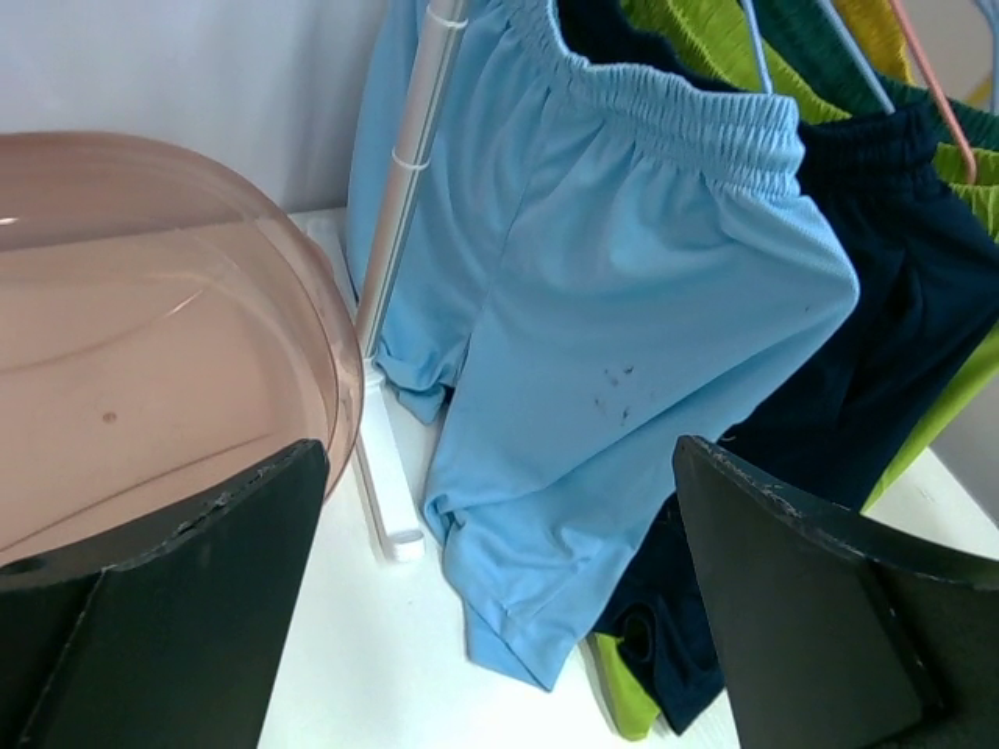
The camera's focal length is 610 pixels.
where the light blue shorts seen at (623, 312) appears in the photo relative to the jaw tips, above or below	above
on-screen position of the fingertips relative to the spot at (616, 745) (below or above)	above
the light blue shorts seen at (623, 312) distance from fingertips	26.6 cm
